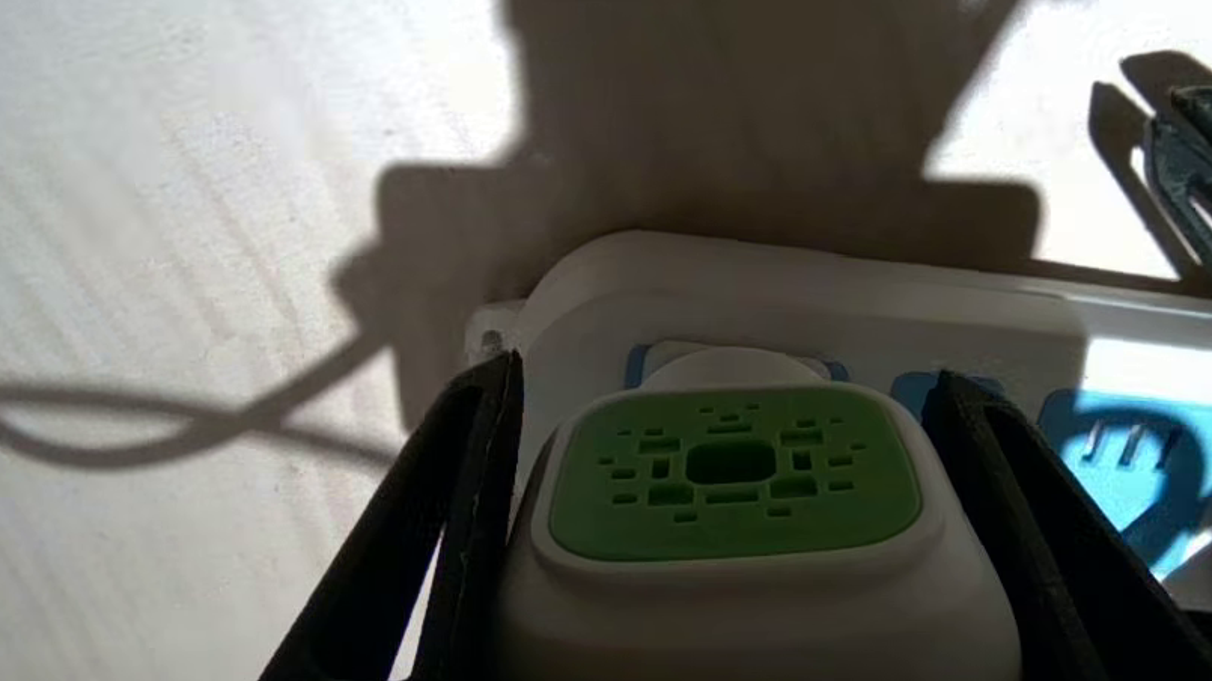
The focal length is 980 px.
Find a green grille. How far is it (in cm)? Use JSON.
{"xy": [711, 475], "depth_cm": 10.2}
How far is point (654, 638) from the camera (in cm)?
8.3
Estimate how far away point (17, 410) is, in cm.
19.7
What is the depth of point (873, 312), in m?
0.163
